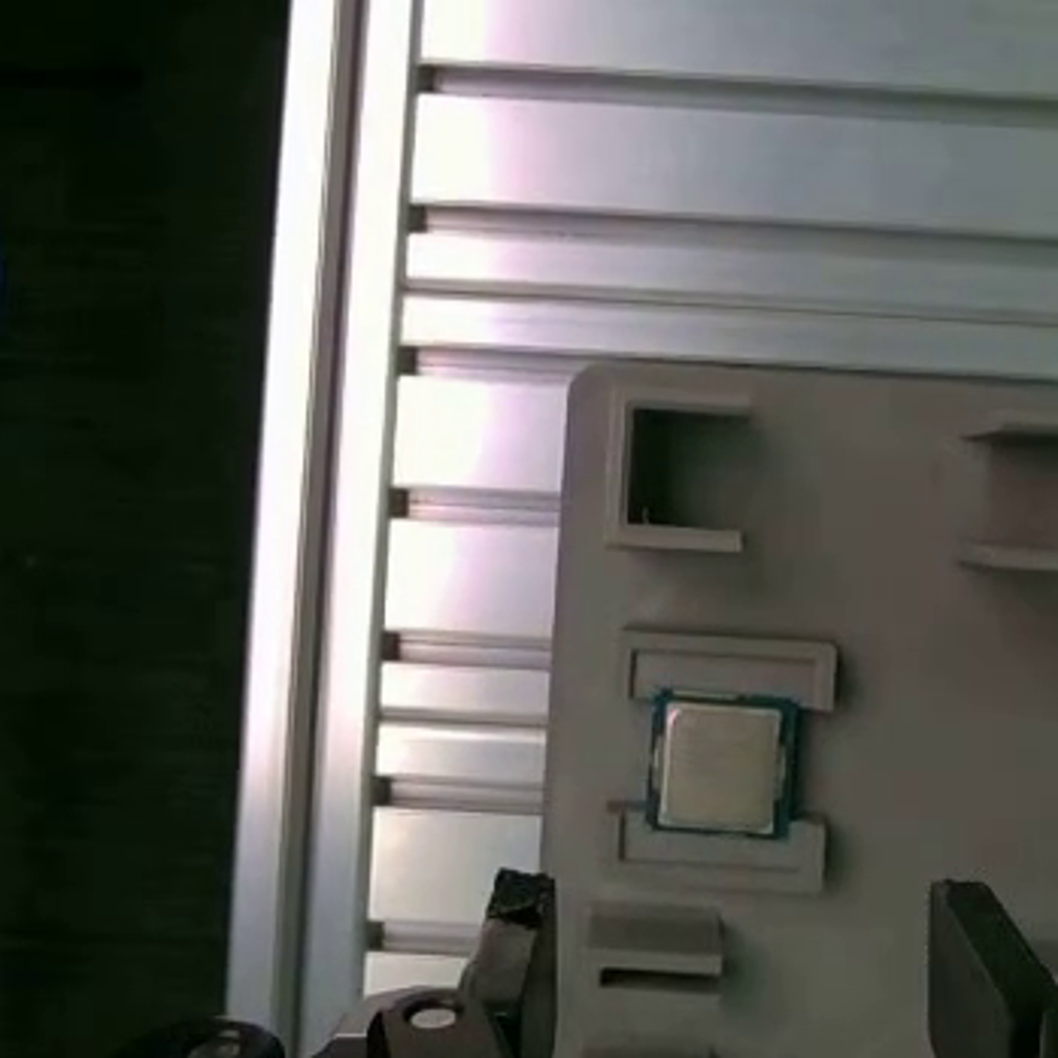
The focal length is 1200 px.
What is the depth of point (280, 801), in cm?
33.0
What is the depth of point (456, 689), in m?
0.33
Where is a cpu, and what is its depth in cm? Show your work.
Location: (723, 762)
Opposite edges: (650, 759), (793, 769)
Span in the image = √((793 - 650)² + (769 - 759)²) = 143 px
Real span ≈ 3.7 cm
Depth = focal length × real span / span in the image = 1200 × 3.7 / 143 = 31.0 cm
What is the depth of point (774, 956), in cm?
32.3
